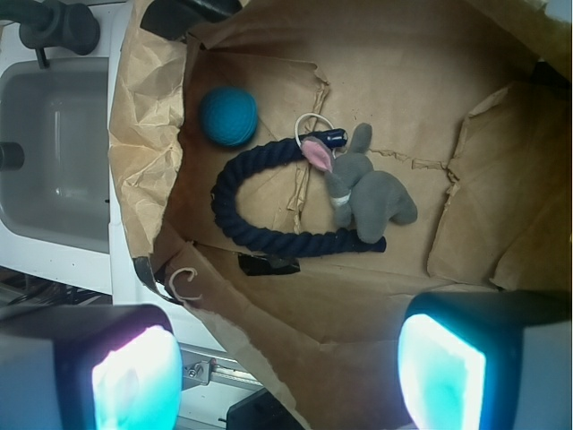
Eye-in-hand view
Question: Is pixel [217, 247] in excess of 45 centimetres from the lens?
Answer: no

Question: How far does pixel [66, 271] lie from the point of view of this shot? Round it. Don't use digits.
Answer: thirty-one centimetres

Question: distance from camera to pixel [389, 229]? Round it. Don't use digits.
Answer: twenty-two centimetres

Question: Give the depth of pixel [74, 79] relative to the camera. Round it. Don't use digits.
Answer: twenty-eight centimetres

Question: How far from the camera would you say pixel [41, 270] is? Round it. Don't use digits.
Answer: thirty-one centimetres

Question: Please report the distance between the lens and pixel [30, 101]. Round it. Don't use digits.
Answer: thirty centimetres

